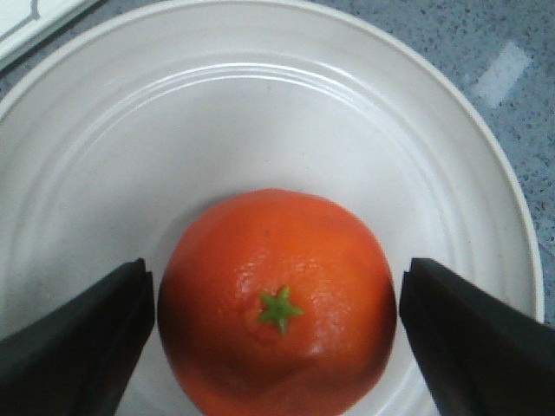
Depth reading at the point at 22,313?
Approximately 14.3 cm

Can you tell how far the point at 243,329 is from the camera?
Approximately 10.0 cm

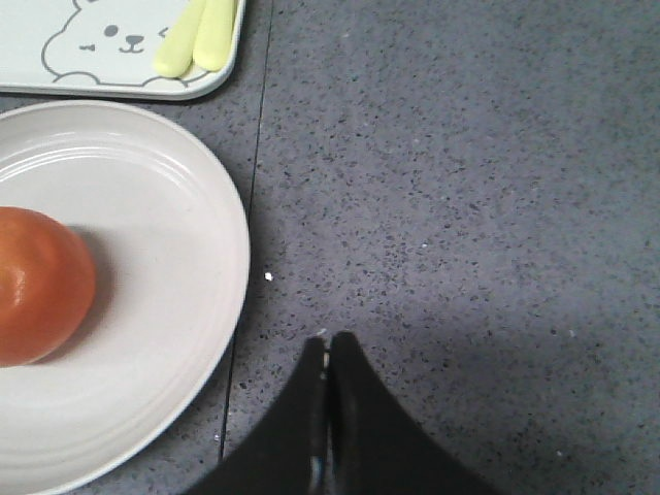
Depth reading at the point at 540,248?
Approximately 27.1 cm

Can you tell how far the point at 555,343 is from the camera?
Approximately 24.9 cm

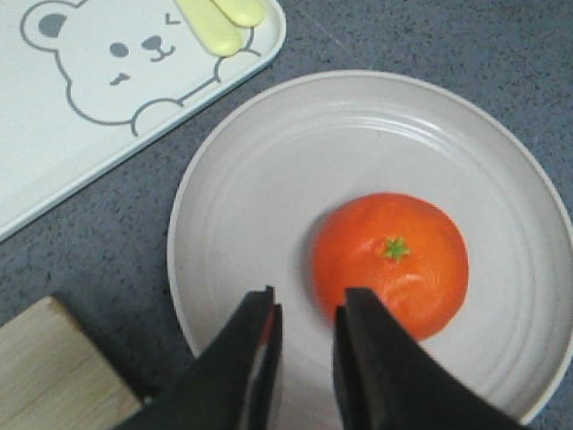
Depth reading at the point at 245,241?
Approximately 28.8 cm

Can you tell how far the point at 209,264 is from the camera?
Approximately 28.0 cm

